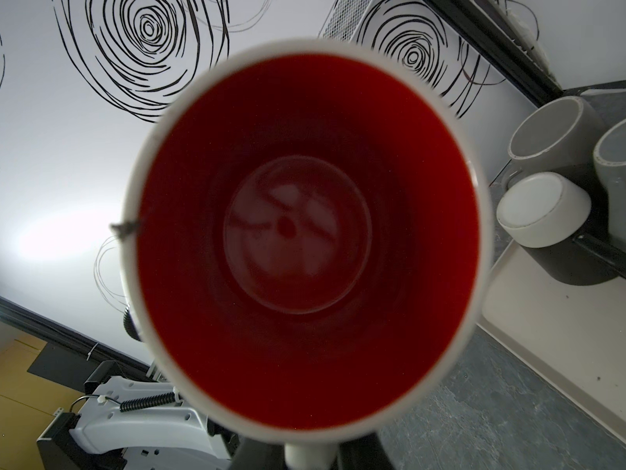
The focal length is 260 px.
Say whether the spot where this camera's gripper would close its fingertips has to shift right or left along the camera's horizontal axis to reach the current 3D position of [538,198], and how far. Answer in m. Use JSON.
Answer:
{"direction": "right", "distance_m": 0.239}

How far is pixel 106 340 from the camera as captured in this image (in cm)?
68.8

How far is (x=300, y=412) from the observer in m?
0.06

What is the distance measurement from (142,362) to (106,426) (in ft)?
1.61

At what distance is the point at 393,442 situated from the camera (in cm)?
41.1

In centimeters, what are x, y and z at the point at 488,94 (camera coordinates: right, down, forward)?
(34.3, -25.7, 51.5)

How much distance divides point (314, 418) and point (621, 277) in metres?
0.38

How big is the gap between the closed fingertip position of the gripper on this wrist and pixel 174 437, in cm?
30.1

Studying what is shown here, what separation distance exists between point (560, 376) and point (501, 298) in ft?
0.36

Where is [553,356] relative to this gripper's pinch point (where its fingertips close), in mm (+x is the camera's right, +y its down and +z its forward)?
(263, 73, 194)

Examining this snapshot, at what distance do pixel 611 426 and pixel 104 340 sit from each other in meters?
0.94

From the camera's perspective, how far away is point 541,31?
437mm

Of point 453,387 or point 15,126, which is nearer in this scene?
point 453,387

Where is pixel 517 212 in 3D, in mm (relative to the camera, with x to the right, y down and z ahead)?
(226, -23, 293)

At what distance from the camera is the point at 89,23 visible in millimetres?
471

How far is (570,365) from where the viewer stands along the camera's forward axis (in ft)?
0.89

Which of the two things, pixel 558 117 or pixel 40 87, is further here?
pixel 40 87

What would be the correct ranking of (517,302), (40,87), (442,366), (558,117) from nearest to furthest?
1. (442,366)
2. (558,117)
3. (517,302)
4. (40,87)

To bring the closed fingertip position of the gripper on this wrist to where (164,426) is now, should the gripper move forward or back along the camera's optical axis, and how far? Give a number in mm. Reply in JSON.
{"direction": "forward", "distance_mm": 194}

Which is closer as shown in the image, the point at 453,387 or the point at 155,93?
the point at 453,387

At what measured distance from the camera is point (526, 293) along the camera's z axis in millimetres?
345

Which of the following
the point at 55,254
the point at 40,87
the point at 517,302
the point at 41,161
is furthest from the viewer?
the point at 55,254

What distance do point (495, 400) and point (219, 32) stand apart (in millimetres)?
682

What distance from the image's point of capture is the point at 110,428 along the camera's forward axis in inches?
11.65

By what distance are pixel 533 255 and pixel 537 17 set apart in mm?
382

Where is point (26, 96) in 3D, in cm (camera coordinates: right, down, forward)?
(-56.3, -25.6, 50.6)

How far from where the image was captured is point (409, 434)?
395 mm
